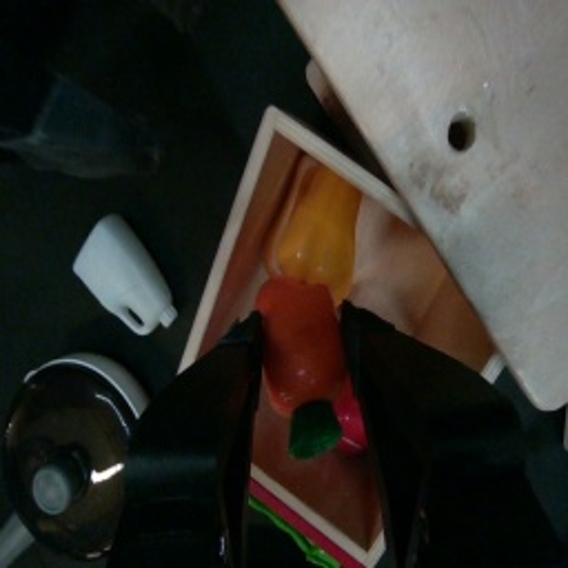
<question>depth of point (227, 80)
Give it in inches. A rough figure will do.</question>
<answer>9 in</answer>
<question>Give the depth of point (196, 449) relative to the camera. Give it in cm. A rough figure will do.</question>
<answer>7 cm</answer>
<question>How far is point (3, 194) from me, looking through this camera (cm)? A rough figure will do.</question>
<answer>27 cm</answer>
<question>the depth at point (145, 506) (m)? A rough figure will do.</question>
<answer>0.07 m</answer>
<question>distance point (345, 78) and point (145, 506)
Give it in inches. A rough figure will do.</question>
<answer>4 in</answer>
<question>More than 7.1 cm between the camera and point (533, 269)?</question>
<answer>Yes</answer>
